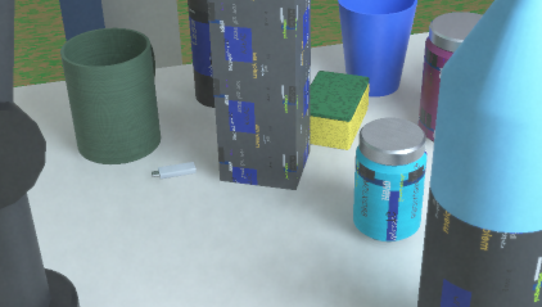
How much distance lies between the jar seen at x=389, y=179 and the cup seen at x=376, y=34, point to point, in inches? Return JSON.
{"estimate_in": 9.8}
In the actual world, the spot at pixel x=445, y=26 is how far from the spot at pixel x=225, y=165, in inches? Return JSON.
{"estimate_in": 9.9}
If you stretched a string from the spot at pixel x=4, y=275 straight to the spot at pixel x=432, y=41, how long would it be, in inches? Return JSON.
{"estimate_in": 17.8}
